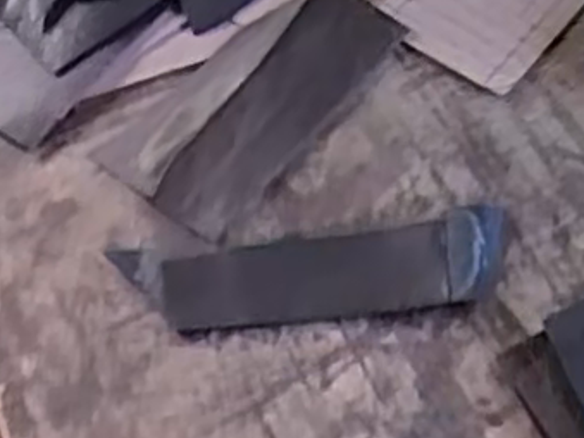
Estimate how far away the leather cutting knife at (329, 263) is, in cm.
50.1
